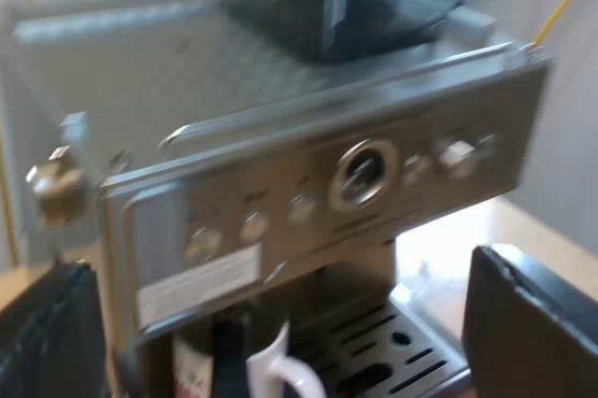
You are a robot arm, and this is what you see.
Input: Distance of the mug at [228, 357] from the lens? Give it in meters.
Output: 0.365
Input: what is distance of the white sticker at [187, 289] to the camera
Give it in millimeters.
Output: 338
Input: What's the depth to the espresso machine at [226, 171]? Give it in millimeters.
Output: 319
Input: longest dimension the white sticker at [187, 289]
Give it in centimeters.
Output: 7.1
